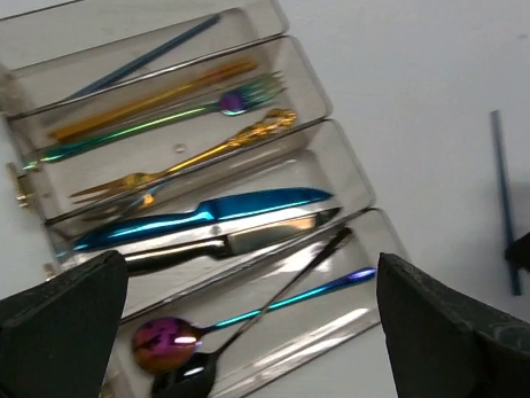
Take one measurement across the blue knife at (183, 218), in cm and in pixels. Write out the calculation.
Real span ≈ 20.5 cm
Edges: (75, 242), (317, 189)
Span in the image = √((317 − 75)² + (242 − 189)²) = 248 px
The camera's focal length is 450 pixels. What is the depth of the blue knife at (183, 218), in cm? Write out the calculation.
Distance = focal length × real span ÷ span in the image = 450 × 20.5 ÷ 248 = 37.2 cm
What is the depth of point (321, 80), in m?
0.44
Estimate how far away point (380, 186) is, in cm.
41.7
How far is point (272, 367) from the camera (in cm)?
35.9
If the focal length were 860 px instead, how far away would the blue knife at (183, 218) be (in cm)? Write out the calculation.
Distance = focal length × real span ÷ span in the image = 860 × 20.5 ÷ 248 = 71.1 cm
